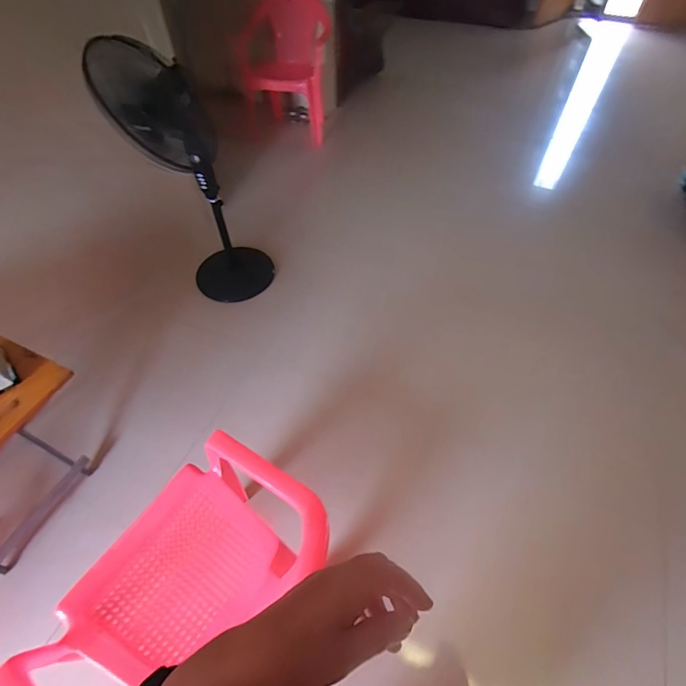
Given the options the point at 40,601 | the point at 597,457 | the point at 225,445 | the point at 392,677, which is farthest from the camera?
the point at 597,457

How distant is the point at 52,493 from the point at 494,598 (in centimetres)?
149.4

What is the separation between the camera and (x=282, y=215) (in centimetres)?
216.3

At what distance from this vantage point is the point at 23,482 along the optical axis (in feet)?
5.040

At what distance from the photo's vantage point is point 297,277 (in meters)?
2.098

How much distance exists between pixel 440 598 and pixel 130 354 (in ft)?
5.400

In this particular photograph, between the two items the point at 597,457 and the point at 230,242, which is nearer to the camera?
the point at 597,457

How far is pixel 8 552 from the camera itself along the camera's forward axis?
128.1 centimetres

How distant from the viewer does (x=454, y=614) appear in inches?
47.82

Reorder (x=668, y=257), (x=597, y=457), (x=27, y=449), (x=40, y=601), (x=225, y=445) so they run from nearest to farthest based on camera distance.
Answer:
(x=225, y=445) < (x=40, y=601) < (x=27, y=449) < (x=597, y=457) < (x=668, y=257)

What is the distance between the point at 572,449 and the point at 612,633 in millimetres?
710

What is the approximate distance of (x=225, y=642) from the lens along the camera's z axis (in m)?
0.290

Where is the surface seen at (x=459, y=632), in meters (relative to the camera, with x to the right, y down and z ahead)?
(0.344, 0.856, 1.187)

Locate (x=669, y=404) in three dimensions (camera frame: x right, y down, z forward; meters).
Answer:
(1.388, 0.263, 1.709)

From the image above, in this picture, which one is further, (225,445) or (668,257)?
(668,257)

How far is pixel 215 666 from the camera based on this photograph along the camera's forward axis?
0.274 m

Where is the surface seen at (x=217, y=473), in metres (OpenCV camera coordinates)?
(-0.325, 0.337, 1.038)

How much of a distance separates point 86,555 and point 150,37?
2072 mm

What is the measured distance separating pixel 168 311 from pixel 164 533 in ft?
4.214

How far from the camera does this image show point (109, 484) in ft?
4.832

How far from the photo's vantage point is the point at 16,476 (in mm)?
1520

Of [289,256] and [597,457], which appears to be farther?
[289,256]

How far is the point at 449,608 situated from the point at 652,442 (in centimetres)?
115.4
